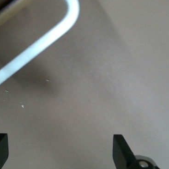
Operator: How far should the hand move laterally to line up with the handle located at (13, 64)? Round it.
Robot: 3cm left
